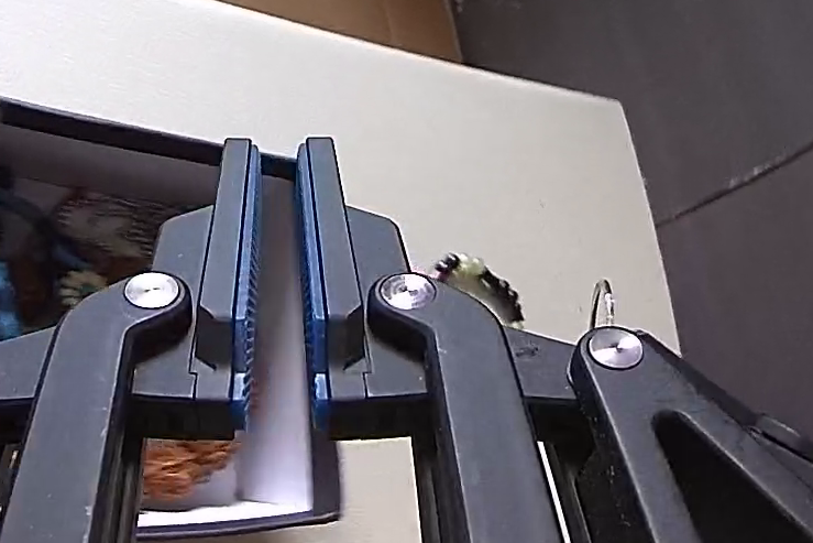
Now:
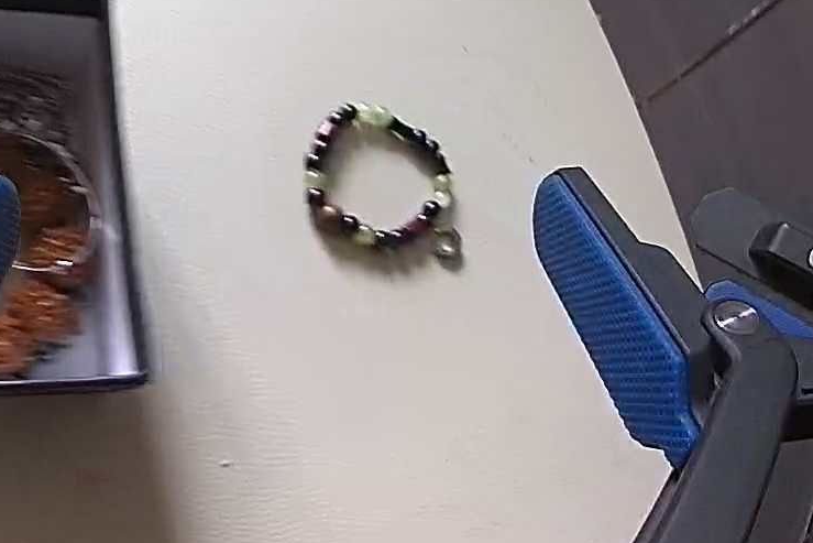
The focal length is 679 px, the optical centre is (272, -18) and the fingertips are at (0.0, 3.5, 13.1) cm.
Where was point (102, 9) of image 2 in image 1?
[289, 170]
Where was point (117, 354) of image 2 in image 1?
[278, 487]
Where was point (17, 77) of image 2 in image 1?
[163, 208]
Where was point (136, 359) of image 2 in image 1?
[311, 495]
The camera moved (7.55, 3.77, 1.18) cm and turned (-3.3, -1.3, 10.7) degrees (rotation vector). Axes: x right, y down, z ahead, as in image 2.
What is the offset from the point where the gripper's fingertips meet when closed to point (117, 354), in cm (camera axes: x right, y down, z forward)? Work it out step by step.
In image 1: (278, 487)
Lens distortion: too large to triangulate
Depth by eye ≈ 16.1 cm
Right of the camera ≈ -4.2 cm
Down from the camera ≈ 10.1 cm
From the fingertips = (right, down, depth) - fingertips = (-4.2, 10.1, 16.1) - (0.0, 3.5, 13.1) = (-4.2, 6.6, 3.0) cm
Is that point where the fingertips would close? no
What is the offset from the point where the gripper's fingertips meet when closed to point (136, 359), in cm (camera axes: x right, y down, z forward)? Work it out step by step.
In image 1: (311, 495)
Lens distortion: too large to triangulate
Depth by eye ≈ 14.2 cm
Right of the camera ≈ -3.2 cm
Down from the camera ≈ 9.0 cm
From the fingertips = (right, down, depth) - fingertips = (-3.2, 9.0, 14.2) - (0.0, 3.5, 13.1) = (-3.2, 5.5, 1.1) cm
Is that point where the fingertips would close? no
